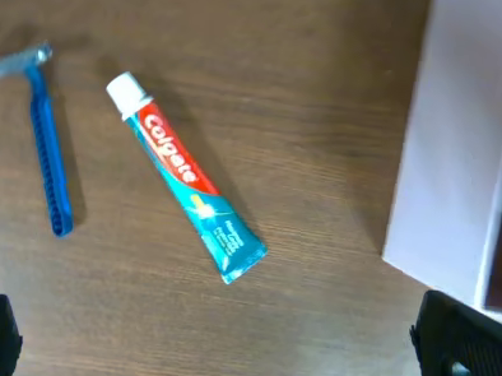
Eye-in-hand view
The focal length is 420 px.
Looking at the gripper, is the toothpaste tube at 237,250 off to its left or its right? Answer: right
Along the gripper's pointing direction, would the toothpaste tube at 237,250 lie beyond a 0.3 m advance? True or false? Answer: false
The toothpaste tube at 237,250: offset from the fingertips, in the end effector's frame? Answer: right by 0.012 m; down by 0.089 m; forward by 0.142 m
